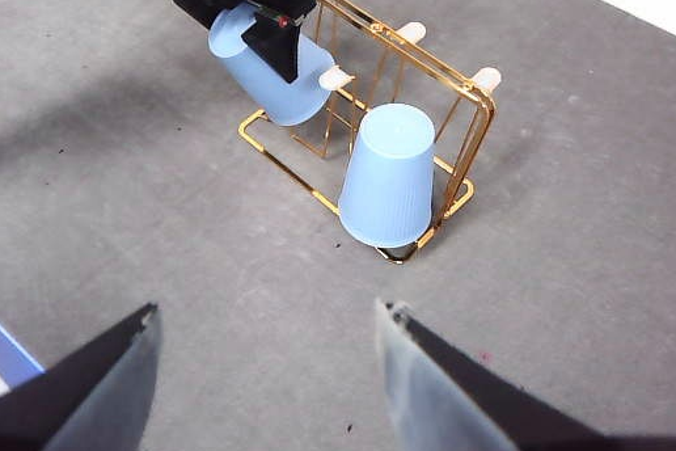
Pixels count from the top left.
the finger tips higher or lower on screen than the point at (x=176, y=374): higher
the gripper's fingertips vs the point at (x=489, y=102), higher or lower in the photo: lower
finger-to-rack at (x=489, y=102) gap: 0.329 m
